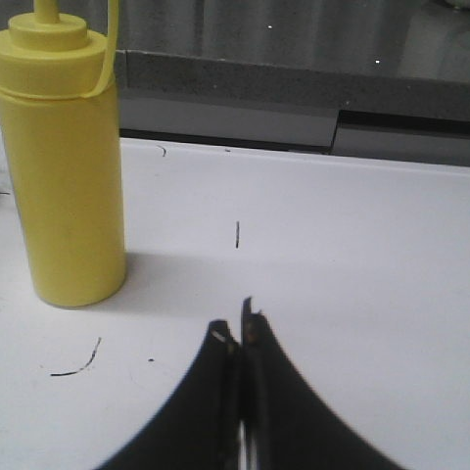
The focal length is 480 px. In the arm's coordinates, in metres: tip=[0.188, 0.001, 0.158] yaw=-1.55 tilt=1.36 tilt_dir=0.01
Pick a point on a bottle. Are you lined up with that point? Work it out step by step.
Bottle: pixel (53, 82)
Where the gripper would land if lowered vertically: below the picture
Error right in the picture ≈ -0.089 m
Error up in the picture ≈ 0.151 m
Picture right, in the arm's axes = (cos(yaw), sin(yaw)) = (cos(-1.55), sin(-1.55)) = (0.021, -1.000)
Picture up, in the arm's axes = (-sin(yaw), cos(yaw)) = (1.000, 0.021)
Move = error right × picture right + error up × picture up = -0.089 × (0.021, -1.000) + 0.151 × (1.000, 0.021) = (0.149, 0.092) m
Goal = tip + move = (0.188, 0.001) + (0.149, 0.092) = (0.337, 0.093) m
Distance to move = √(0.149² + 0.092²) = 0.175 m
Lined up (within 0.02 m)? 0.175 ≥ 0.02, so no
